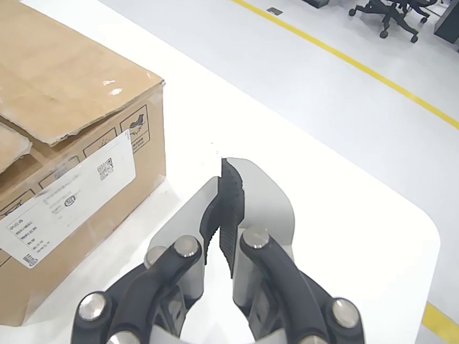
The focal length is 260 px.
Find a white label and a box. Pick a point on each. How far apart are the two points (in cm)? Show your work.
White label: pixel (31, 232), depth ≈ 19.7 cm
Box: pixel (14, 173), depth ≈ 16.8 cm
Difference in the image plane ≈ 4.6 cm
Depth difference = 19.7 - 16.8 = 2.9 cm
Distance = sqrt(difference in the image plane^2 + depth difference^2) = sqrt(4.6^2 + 2.9^2) = 5.4 cm
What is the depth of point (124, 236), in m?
0.319
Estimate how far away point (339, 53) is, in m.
1.897
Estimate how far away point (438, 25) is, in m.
2.521
